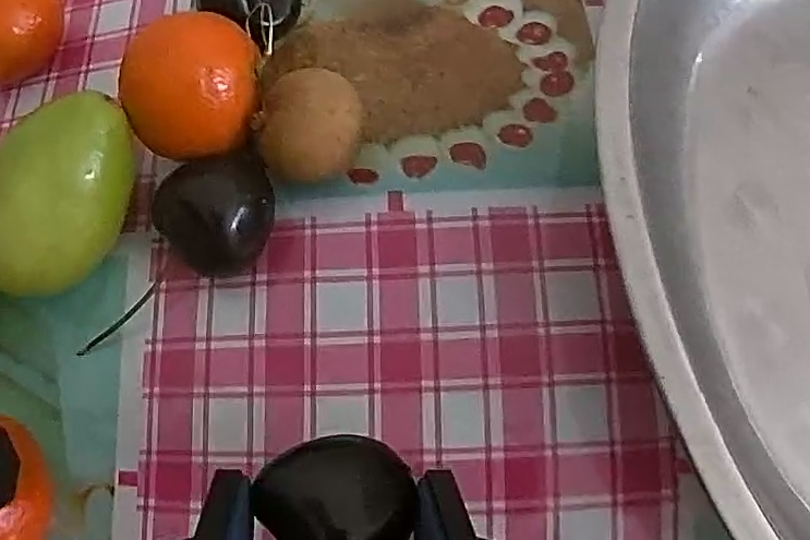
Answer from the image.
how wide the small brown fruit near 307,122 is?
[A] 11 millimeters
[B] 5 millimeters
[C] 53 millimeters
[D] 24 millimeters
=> D
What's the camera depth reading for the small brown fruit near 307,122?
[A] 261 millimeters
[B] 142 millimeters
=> B
